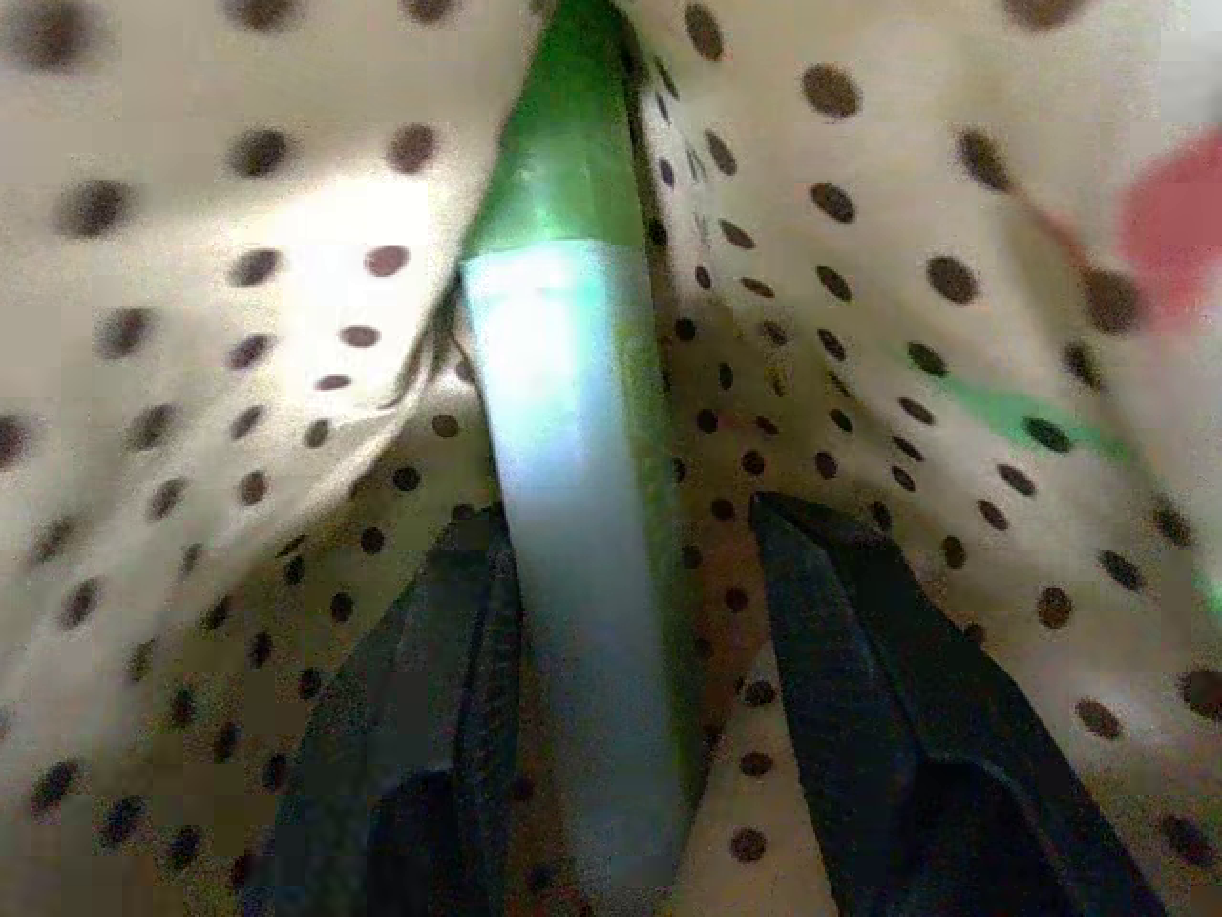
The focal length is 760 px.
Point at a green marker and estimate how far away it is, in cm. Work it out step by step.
Position in the image: (575, 499)
Edges: (496, 470), (669, 448)
Apparent size = √((669 - 496)² + (470 - 448)²) = 174 px
True size ≈ 2.0 cm
Distance = focal length · true size / apparent size = 760 · 2.0 / 174 = 8.7 cm
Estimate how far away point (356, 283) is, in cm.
7.5
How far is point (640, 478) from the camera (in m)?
0.09
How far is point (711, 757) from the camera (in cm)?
9.9
